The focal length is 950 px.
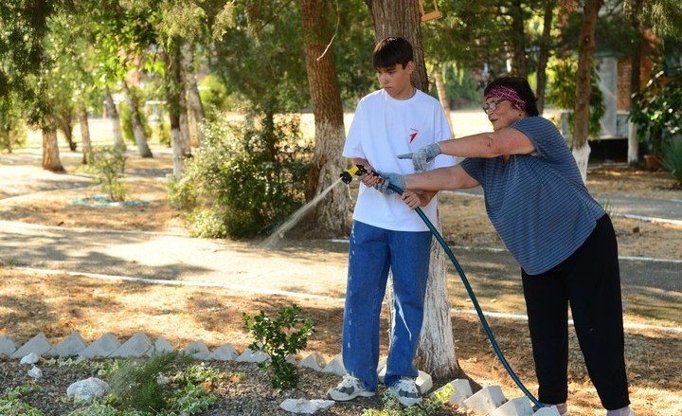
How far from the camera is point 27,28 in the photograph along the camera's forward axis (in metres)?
6.64

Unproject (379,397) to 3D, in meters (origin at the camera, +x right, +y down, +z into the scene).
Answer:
(0.19, 0.93, 4.64)

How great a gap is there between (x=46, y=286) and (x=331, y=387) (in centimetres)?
484

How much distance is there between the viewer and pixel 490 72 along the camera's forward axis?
20.3 metres

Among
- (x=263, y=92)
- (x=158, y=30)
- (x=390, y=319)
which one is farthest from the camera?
(x=263, y=92)

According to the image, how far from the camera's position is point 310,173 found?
12.0m

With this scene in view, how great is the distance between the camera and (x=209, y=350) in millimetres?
6152

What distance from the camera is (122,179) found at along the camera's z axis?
20.4m

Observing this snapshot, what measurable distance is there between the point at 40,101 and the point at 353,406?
387cm

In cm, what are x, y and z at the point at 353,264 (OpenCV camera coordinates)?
(6, 27, 456)

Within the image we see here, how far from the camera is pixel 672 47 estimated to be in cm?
1894

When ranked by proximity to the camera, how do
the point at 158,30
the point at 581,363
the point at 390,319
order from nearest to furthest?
the point at 390,319 < the point at 581,363 < the point at 158,30

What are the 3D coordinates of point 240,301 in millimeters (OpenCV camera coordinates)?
(-868, 807, 8172)

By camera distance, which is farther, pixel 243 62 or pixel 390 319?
pixel 243 62

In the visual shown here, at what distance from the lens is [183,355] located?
5.20m

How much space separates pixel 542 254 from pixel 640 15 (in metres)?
4.66

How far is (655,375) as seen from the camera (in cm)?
602

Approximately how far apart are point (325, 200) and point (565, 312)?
7.55m

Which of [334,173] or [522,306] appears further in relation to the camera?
[334,173]

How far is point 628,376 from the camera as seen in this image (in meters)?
5.98

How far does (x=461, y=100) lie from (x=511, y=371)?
56.9m

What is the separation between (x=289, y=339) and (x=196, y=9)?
14.4 ft

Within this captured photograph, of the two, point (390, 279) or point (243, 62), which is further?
point (243, 62)
